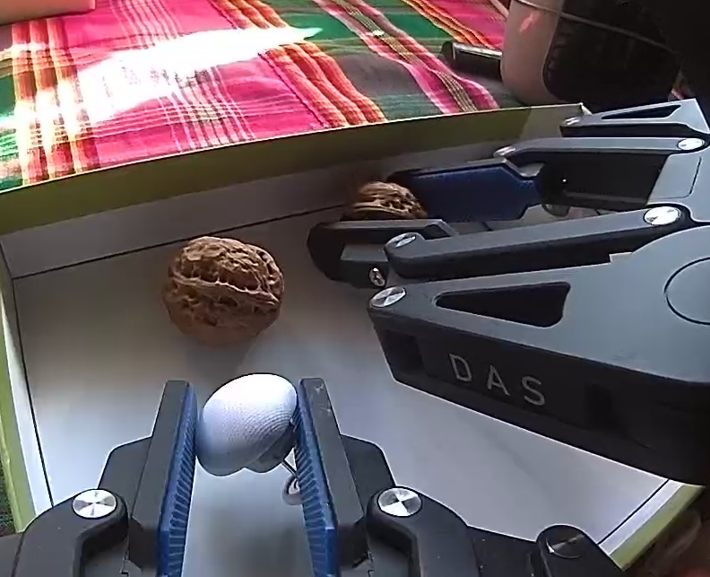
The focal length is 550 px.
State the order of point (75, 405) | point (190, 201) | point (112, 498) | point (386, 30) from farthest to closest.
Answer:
1. point (386, 30)
2. point (190, 201)
3. point (75, 405)
4. point (112, 498)

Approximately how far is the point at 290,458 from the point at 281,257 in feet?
0.219

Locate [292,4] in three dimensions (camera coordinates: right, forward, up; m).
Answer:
(-0.033, 0.317, 0.179)

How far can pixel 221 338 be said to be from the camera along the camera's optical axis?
5.43 inches

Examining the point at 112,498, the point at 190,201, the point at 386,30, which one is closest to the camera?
the point at 112,498

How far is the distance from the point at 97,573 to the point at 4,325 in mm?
78

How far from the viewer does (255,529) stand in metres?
0.121

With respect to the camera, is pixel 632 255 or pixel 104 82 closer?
pixel 632 255

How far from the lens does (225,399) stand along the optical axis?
11.4 cm

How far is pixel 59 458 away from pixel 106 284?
5.6 centimetres

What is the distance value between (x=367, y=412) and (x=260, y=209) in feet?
0.239

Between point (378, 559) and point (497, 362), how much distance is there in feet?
0.113

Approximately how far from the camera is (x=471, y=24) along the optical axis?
361 millimetres

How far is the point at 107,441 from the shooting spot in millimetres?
124

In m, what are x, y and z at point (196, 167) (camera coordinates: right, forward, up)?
(-0.045, 0.150, 0.035)

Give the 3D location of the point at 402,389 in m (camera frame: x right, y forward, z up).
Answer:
(0.014, 0.156, -0.029)

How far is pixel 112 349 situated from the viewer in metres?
0.140

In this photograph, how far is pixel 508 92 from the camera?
0.291 meters

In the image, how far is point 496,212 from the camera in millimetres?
163

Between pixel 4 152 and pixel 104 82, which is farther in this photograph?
pixel 104 82

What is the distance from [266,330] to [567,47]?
0.698 feet

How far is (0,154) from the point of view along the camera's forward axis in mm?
176

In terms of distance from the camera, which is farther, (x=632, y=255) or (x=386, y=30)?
(x=386, y=30)
